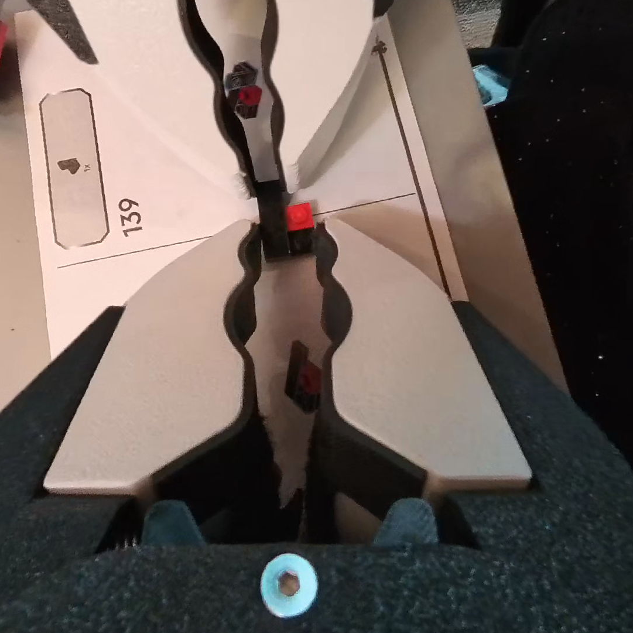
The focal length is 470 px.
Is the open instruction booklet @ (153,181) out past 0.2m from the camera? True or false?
false

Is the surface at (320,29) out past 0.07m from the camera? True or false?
true

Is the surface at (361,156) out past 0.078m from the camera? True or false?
true

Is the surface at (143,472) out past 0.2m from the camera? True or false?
false

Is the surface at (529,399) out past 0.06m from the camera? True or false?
true

